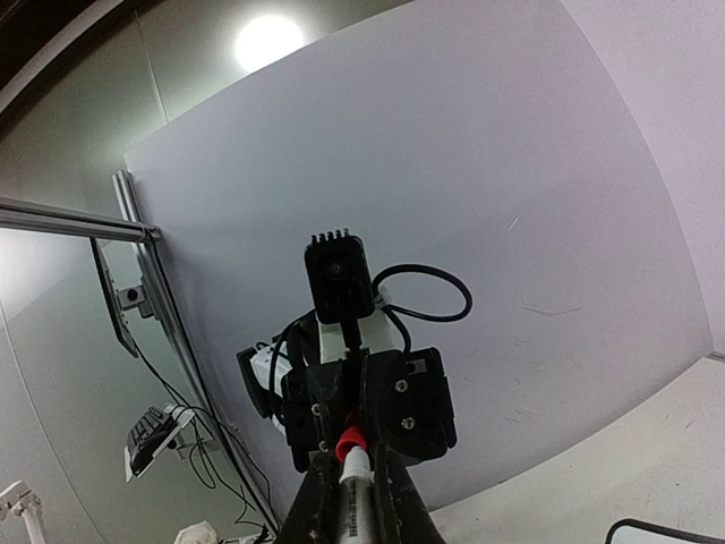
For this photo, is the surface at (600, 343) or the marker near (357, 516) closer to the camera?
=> The marker near (357, 516).
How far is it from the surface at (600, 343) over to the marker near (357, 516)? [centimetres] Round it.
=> 76 cm.
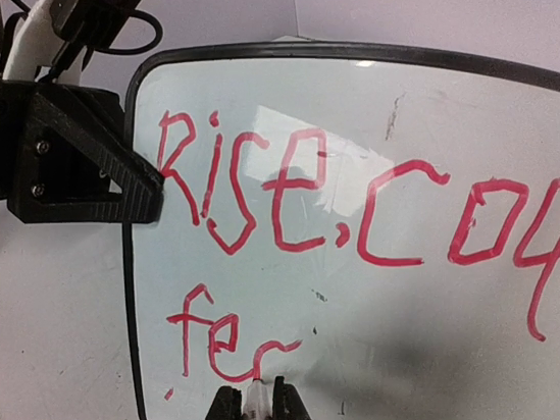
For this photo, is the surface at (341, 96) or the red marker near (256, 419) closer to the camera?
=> The red marker near (256, 419).
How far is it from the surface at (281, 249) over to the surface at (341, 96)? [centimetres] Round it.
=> 5 cm.
